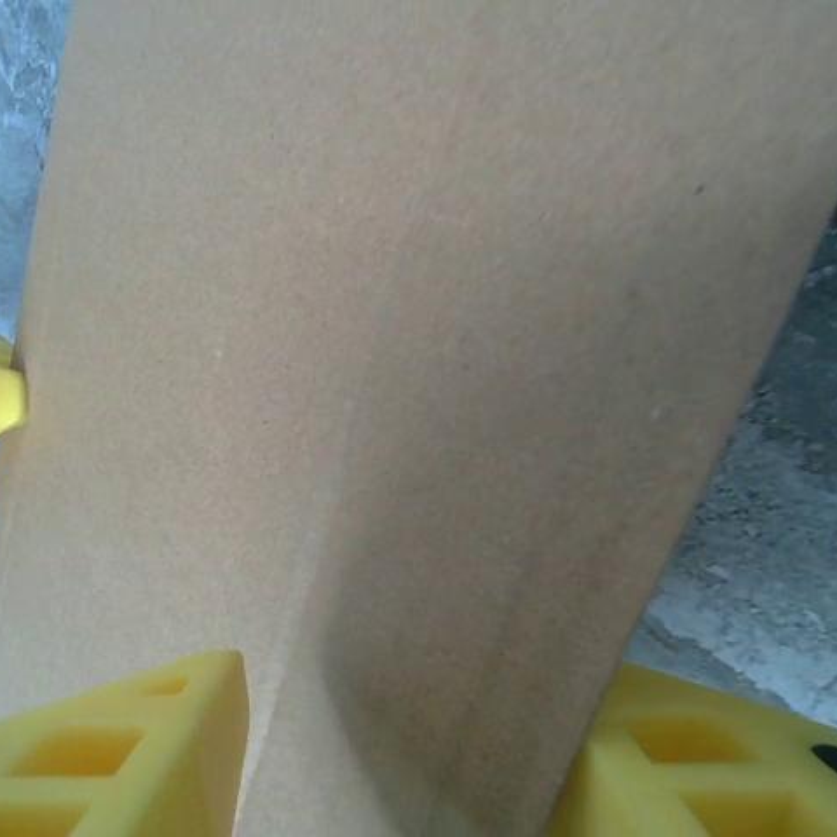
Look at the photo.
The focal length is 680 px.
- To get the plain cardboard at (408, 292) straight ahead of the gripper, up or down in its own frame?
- Up
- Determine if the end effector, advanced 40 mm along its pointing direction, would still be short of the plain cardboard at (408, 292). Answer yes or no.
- No
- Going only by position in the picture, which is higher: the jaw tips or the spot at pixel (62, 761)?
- The jaw tips
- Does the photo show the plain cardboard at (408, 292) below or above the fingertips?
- Above
